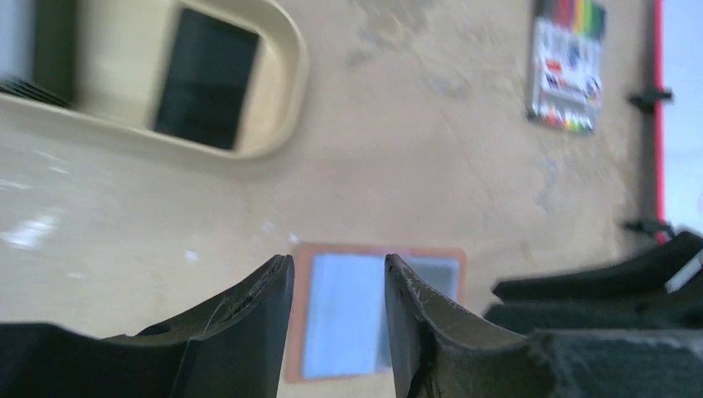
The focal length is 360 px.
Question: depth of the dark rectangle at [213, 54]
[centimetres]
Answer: 23.9 cm

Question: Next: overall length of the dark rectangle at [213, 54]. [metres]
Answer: 0.085 m

